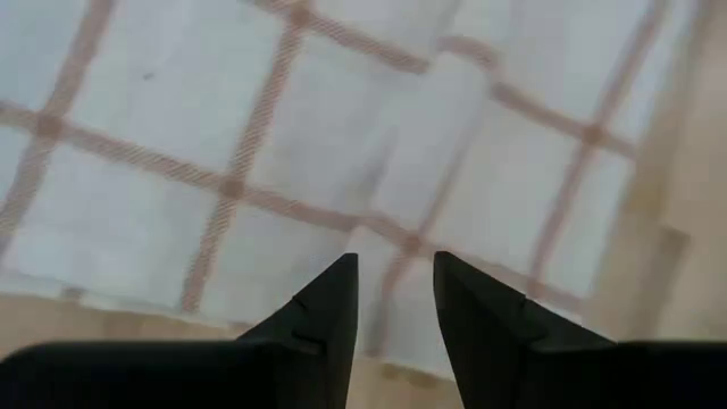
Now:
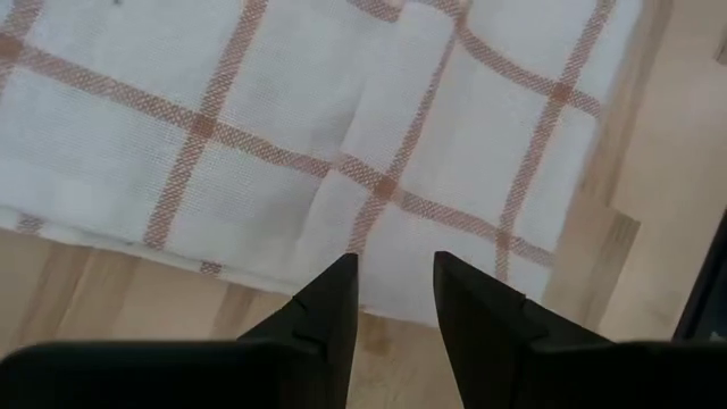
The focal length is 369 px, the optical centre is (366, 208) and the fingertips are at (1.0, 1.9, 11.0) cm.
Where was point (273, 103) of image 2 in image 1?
[300, 164]
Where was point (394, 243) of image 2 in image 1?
[423, 297]
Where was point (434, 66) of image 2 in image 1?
[464, 117]
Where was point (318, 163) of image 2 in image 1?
[346, 219]
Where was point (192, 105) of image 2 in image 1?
[221, 169]
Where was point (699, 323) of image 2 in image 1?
out of view
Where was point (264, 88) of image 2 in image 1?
[290, 148]
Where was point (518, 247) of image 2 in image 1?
[549, 293]
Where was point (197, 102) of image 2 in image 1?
[225, 166]
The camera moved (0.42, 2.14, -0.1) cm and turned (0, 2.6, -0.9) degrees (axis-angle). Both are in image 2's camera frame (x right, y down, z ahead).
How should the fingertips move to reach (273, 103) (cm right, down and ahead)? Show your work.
Match in image 1: (300, 164)
Lens distortion: small
Corrected for the turn = (300, 164) rotated by (0, -2.6, 0.9) degrees = (283, 162)
Disparity in y = 162 − 103 = 59 px
Pixels from centre = 162 − 208 = -46 px
Depth = (focal length × move down − pixels from centre × move ahead) / disparity = (369 × 2.14 − (-46) × (-0.1)) / 59 = (789.66 − 4.6) / 59 = 785.06 / 59 = 13.3 cm
Right of the camera = (x − centre x) × depth / focal length = (273 − 366) × 13.3 / 369 = -3.4 cm
Down from the camera = (y − centre y) × depth / focal length = (103 − 208) × 13.3 / 369 = -3.8 cm
From the fingertips = (right, down, depth) − fingertips = (-3.4, -3.8, 13.3) − (1.0, 1.9, 11.0) = (-4.4, -5.7, 2.3) cm
Would closing now pinch that exact spot? no
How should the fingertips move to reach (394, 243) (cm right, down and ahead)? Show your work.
Match in image 1: (423, 297)
Lens distortion: small
Corrected for the turn = (423, 297) rotated by (0, -2.6, 0.9) degrees = (405, 297)
Disparity in y = 297 − 243 = 54 px
Pixels from centre = 297 − 208 = 89 px
Depth = (focal length × move down − pixels from centre × move ahead) / disparity = (369 × 2.14 − 89 × (-0.1)) / 54 = (789.66 − (-8.9)) / 54 = 798.56 / 54 = 14.8 cm
Right of the camera = (x − centre x) × depth / focal length = (394 − 366) × 14.8 / 369 = 1.1 cm
Down from the camera = (y − centre y) × depth / focal length = (243 − 208) × 14.8 / 369 = 1.4 cm
From the fingertips = (right, down, depth) − fingertips = (1.1, 1.4, 14.8) − (1.0, 1.9, 11.0) = (0.1, -0.5, 3.8) cm
Would closing now pinch that exact spot? no
